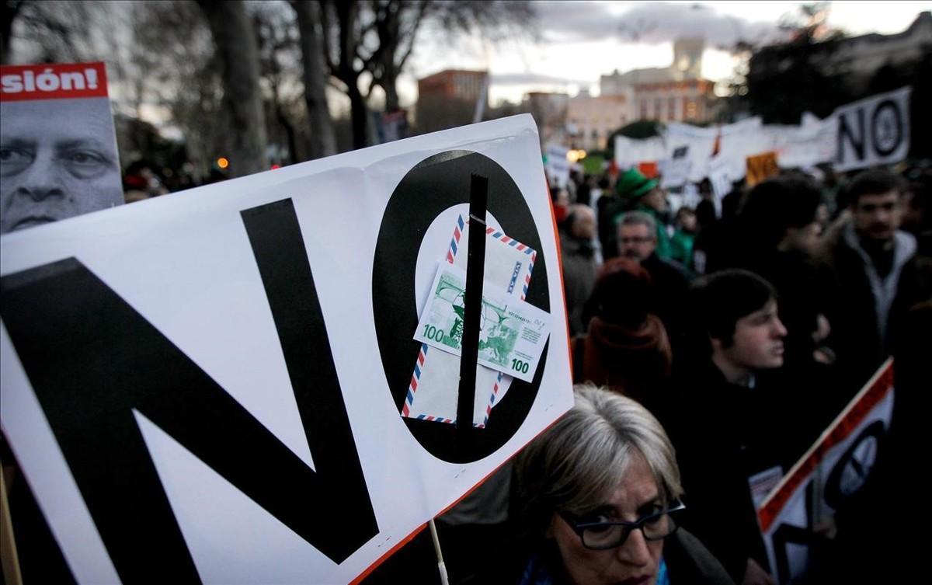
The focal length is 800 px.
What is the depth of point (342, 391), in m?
0.80
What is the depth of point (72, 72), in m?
0.96
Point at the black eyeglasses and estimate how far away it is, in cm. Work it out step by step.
Pixel: (624, 528)
Endpoints: (573, 531), (676, 523)
Apparent size = √((676 - 573)² + (531 - 523)²) = 103 px
Actual size ≈ 12.2 cm
Distance = focal length × actual size / apparent size = 800 × 12.2 / 103 = 94.8 cm
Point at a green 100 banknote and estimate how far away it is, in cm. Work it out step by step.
Pixel: (495, 325)
Endpoints: (427, 300), (542, 351)
Apparent size = √((542 - 427)² + (351 - 300)²) = 126 px
Actual size ≈ 13.8 cm
Distance = focal length × actual size / apparent size = 800 × 13.8 / 126 = 87.6 cm
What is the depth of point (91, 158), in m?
0.96
